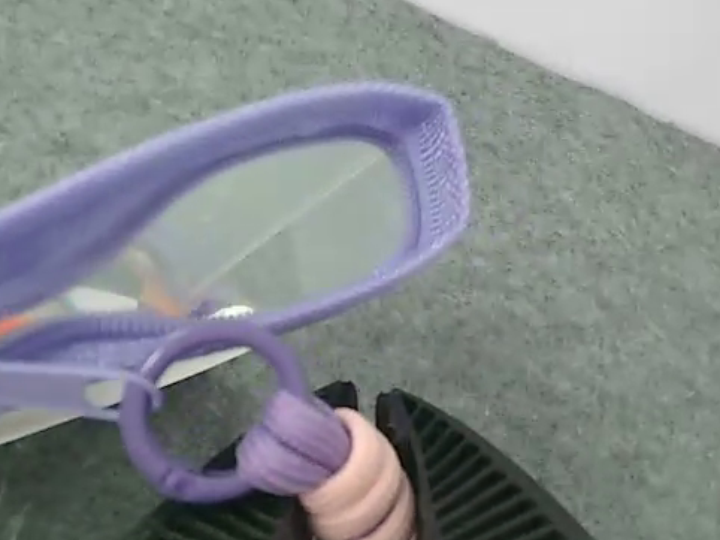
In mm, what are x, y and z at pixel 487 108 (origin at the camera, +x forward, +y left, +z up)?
(404, -77, 97)

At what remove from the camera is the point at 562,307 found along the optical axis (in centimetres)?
34.9

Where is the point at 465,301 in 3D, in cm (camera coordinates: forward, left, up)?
(33.9, -5.3, -1.6)

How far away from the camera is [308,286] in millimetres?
327

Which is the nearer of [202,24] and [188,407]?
[188,407]

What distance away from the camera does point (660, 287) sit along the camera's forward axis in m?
0.370

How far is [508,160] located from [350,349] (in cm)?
15.3

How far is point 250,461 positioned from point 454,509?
30 mm

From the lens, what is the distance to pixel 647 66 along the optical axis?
0.417 m

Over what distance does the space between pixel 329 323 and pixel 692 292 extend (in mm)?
209

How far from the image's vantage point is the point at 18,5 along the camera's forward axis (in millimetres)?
370

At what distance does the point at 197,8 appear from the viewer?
39.3 cm

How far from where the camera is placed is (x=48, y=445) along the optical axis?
0.273 meters

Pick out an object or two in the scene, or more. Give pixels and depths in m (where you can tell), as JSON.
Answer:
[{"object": "purple ring", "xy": [182, 407]}, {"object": "pouch", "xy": [287, 213], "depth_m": 0.343}]

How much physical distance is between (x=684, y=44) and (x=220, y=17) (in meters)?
0.276

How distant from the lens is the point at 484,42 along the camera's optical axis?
433 mm

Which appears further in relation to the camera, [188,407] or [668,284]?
[668,284]
